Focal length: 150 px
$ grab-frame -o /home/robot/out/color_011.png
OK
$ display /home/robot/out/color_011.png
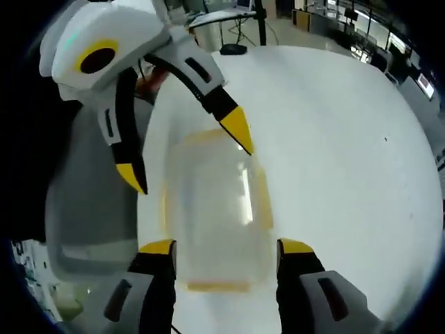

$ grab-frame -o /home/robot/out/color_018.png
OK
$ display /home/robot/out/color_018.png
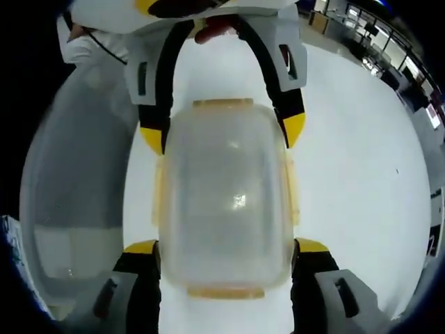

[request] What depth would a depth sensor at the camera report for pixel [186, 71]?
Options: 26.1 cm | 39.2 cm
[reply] 26.1 cm
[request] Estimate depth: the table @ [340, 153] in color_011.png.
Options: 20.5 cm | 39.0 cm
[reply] 20.5 cm
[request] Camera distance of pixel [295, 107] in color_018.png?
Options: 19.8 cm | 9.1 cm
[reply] 9.1 cm
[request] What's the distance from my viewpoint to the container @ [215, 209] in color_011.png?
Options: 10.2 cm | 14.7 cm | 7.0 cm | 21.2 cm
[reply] 21.2 cm
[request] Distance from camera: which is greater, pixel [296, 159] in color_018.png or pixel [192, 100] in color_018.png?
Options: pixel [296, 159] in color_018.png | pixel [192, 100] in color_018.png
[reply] pixel [192, 100] in color_018.png
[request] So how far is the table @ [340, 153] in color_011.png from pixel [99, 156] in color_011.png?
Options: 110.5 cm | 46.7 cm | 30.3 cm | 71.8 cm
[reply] 46.7 cm
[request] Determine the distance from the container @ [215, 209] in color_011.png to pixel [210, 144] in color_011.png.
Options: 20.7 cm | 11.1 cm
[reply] 11.1 cm
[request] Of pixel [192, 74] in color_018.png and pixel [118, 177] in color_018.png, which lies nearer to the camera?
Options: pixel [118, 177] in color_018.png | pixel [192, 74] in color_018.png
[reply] pixel [118, 177] in color_018.png
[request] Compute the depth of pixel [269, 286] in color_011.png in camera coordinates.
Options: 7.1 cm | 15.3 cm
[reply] 15.3 cm
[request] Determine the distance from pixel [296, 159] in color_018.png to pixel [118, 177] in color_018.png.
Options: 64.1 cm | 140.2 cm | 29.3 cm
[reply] 29.3 cm
